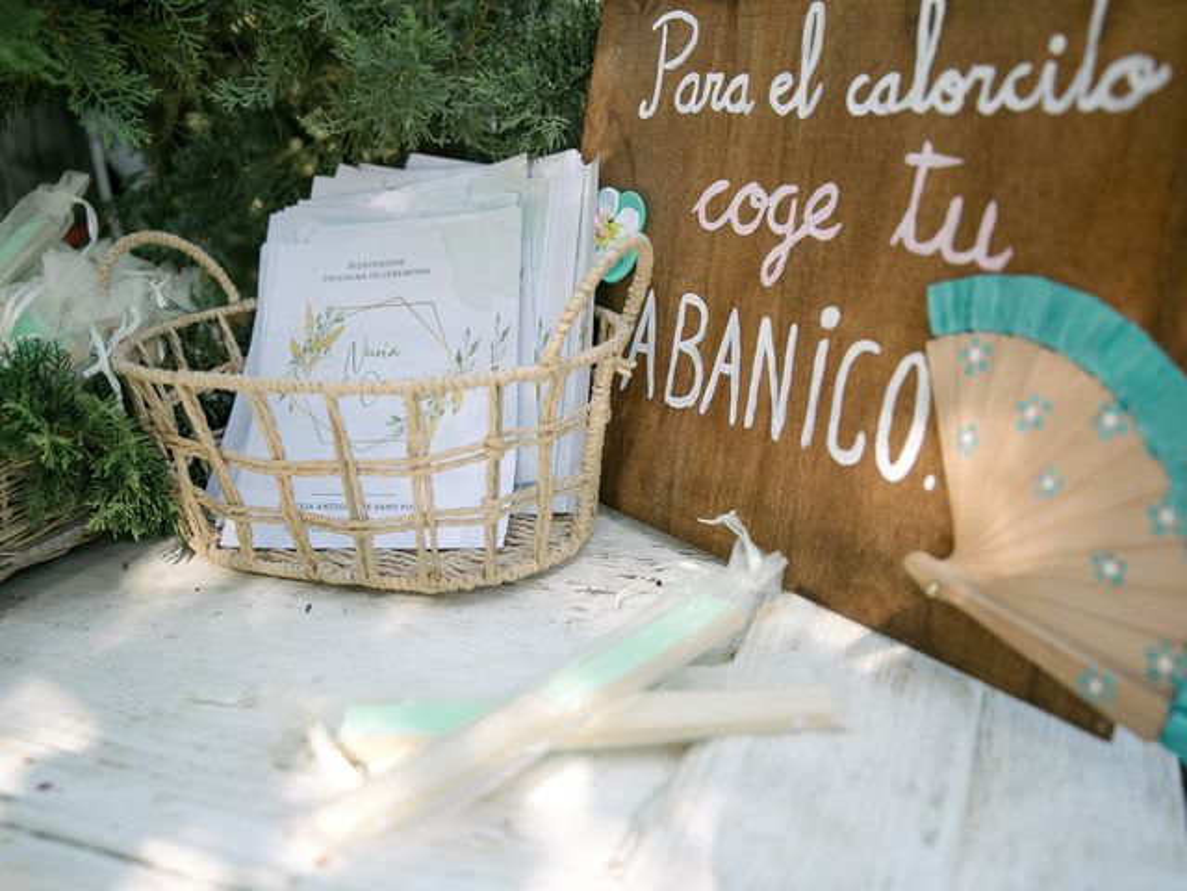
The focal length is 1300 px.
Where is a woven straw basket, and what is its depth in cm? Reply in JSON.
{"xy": [420, 466], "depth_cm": 75.0}
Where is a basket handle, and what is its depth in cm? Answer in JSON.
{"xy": [175, 245], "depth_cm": 87.9}
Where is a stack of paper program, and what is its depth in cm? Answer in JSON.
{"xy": [414, 323], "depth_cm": 85.6}
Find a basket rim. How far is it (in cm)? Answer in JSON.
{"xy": [349, 388], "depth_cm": 72.2}
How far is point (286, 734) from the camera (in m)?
0.69
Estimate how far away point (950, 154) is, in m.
0.69
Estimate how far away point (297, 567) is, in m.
0.81
